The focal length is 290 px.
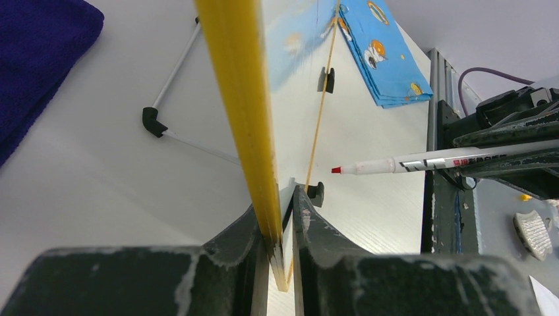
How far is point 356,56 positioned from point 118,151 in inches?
14.77

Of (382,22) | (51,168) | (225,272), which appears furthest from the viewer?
(382,22)

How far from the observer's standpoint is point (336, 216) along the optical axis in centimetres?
30.3

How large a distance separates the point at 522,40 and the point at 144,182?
0.82m

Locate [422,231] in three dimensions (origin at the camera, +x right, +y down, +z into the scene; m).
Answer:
(0.191, 0.100, 0.391)

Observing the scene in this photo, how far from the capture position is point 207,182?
236 mm

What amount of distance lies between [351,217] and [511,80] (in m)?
0.68

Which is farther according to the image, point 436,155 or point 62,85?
point 62,85

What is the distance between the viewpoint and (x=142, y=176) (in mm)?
209

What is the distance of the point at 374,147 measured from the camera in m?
0.39

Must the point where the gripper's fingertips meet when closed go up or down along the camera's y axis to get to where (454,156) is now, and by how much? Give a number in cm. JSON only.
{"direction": "up", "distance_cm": 2.0}

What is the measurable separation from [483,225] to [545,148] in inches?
16.91

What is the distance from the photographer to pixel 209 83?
0.28 m

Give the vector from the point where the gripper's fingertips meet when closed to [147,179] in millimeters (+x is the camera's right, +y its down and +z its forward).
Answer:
(-99, -3, 61)

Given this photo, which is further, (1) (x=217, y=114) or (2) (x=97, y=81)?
(1) (x=217, y=114)

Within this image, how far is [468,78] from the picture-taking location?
0.74 m

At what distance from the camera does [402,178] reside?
0.40m

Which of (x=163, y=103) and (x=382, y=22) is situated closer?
(x=163, y=103)

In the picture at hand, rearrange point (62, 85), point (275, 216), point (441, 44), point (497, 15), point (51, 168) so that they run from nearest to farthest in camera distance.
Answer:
1. point (275, 216)
2. point (51, 168)
3. point (62, 85)
4. point (497, 15)
5. point (441, 44)

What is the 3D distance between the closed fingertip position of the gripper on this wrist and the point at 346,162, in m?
0.21

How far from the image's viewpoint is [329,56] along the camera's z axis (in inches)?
16.08

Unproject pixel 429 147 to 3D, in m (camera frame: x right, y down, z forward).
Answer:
(0.252, -0.019, 0.490)

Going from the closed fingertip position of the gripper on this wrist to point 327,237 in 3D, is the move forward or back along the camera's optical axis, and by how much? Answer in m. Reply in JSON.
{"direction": "back", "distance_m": 0.066}

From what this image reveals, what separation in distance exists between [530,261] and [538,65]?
0.45 metres

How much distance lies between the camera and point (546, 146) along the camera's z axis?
14.5 cm

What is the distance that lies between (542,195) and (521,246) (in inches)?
19.82

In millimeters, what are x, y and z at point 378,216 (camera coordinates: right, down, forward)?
(113, 70, 342)
